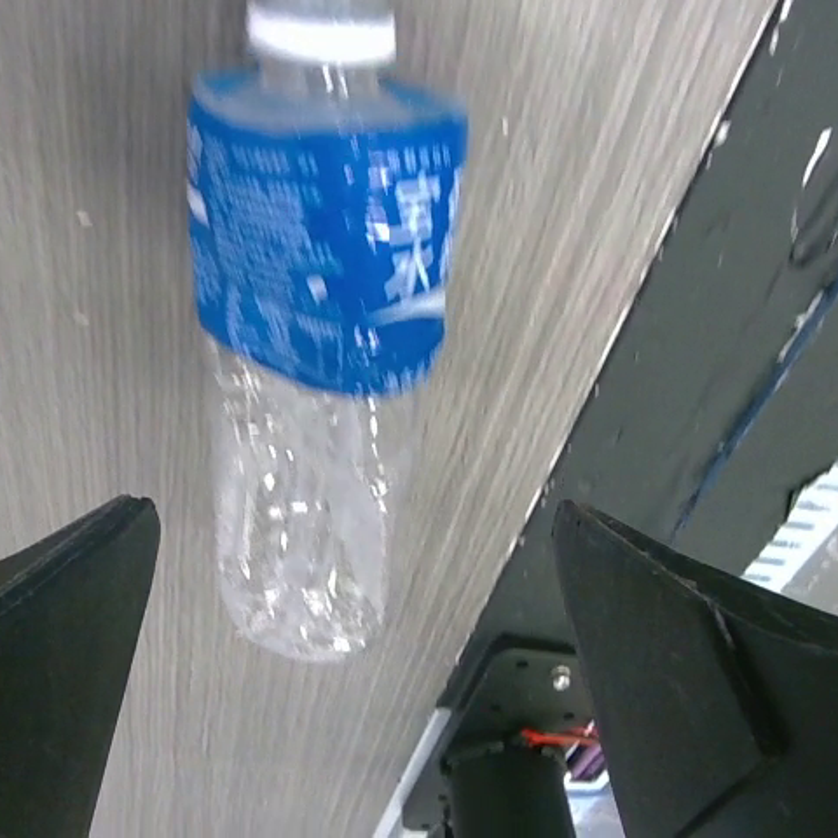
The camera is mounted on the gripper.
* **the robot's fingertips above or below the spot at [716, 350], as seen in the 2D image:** below
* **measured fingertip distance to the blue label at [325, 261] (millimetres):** 54
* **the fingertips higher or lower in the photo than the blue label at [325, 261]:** lower
